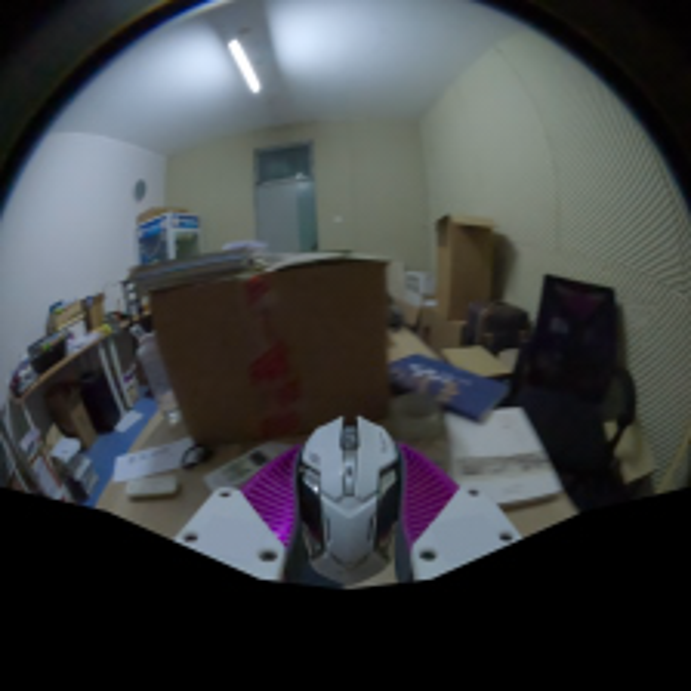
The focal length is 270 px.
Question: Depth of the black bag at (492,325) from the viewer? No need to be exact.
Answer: 1.56 meters

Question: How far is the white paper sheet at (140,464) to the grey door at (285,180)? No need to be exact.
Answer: 3.86 meters

